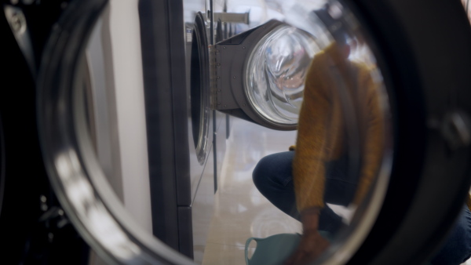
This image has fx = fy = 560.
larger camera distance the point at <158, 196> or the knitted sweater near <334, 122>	point at <158, 196>
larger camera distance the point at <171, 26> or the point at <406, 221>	point at <171, 26>
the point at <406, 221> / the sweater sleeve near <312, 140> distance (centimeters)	47
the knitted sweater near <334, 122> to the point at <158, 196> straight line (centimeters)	82
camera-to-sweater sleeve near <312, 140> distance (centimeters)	184
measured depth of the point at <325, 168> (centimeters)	183
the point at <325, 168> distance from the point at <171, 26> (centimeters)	76
